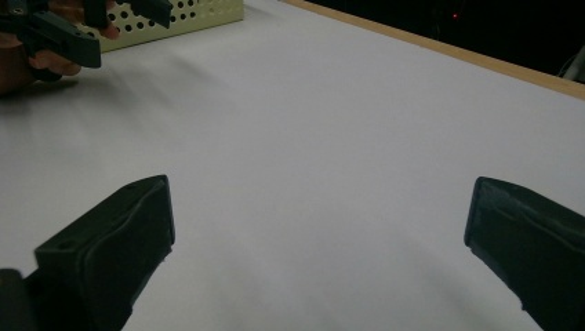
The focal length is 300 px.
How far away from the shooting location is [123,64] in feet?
1.132

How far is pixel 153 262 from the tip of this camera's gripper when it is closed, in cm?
6.0

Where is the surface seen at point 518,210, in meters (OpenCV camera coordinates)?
(0.053, 0.011, 0.070)

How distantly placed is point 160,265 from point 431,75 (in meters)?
0.323

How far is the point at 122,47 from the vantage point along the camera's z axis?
1.248ft

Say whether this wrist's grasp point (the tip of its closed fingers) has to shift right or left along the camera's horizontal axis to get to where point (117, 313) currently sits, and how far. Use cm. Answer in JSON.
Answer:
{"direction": "left", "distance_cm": 4.6}

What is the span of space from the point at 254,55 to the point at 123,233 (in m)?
0.338

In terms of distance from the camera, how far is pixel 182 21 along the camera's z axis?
1.387ft

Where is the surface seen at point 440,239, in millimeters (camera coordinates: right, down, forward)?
(84, 42, 169)

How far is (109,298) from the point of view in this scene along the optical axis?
60 mm

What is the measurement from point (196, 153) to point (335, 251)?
126mm

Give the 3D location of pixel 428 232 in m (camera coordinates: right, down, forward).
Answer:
(0.079, 0.039, 0.172)

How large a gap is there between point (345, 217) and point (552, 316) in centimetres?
12.0

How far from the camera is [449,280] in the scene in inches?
5.92

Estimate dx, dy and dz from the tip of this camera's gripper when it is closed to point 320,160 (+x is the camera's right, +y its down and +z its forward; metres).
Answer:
(0.012, -0.010, 0.108)

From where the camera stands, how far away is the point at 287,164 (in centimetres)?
21.6

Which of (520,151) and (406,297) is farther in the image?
(520,151)

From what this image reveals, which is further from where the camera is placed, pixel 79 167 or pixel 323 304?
pixel 79 167

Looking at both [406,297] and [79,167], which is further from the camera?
[79,167]

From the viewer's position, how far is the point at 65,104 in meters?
0.275

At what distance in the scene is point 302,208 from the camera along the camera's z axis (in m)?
0.185

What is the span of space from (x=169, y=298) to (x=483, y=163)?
0.223 meters

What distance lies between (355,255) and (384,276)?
0.69 inches

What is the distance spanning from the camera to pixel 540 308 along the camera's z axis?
0.066m

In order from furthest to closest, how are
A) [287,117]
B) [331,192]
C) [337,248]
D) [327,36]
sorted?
1. [327,36]
2. [287,117]
3. [331,192]
4. [337,248]

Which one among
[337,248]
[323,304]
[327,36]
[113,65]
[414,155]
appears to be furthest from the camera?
[327,36]

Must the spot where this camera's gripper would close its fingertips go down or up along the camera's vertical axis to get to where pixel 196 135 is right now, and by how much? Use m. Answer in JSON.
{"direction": "up", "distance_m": 0.030}
